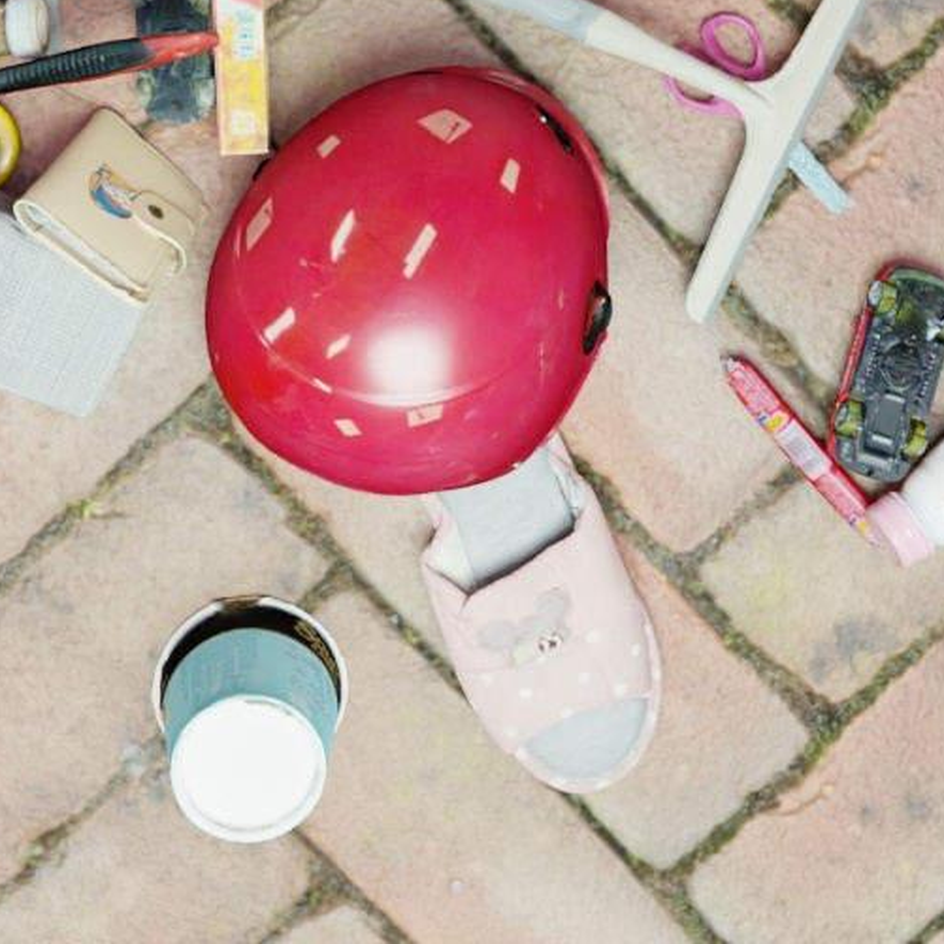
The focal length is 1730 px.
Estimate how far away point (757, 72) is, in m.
0.952
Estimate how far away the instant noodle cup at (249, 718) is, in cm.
93.0
